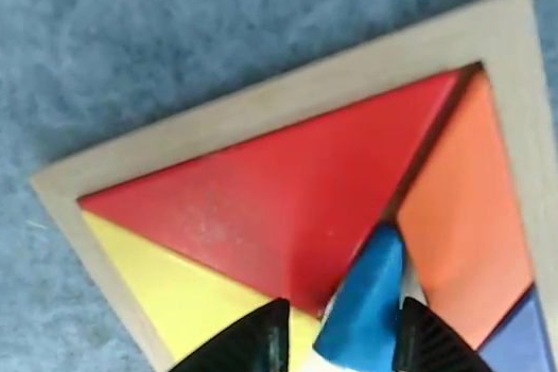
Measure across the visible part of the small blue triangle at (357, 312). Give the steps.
Physical span: about 3.0 cm
Opposite edges: (353, 369), (363, 246)
Span in the image = sqrt((363 - 353)^2 + (369 - 246)^2) = 123 px
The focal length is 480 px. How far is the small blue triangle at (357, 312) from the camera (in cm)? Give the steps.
Distance = focal length * physical span / span in the image = 480 * 3.0 / 123 = 11.7 cm
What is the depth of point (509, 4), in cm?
8.6
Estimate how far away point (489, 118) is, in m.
0.10
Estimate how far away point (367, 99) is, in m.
0.10
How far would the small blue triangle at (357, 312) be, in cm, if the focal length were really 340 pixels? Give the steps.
Distance = focal length * physical span / span in the image = 340 * 3.0 / 123 = 8.3 cm
